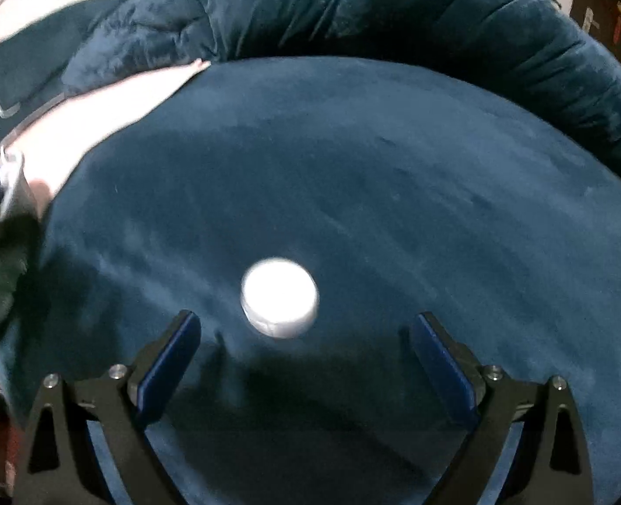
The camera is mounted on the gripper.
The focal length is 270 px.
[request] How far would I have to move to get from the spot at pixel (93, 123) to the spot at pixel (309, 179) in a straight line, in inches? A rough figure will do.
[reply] 16
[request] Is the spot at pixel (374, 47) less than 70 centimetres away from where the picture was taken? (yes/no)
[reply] yes
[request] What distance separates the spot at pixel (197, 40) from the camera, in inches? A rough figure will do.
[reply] 14
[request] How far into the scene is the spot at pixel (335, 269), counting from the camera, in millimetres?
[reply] 159
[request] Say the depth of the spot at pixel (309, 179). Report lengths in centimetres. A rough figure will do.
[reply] 20
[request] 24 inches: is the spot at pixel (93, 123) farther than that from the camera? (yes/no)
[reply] no
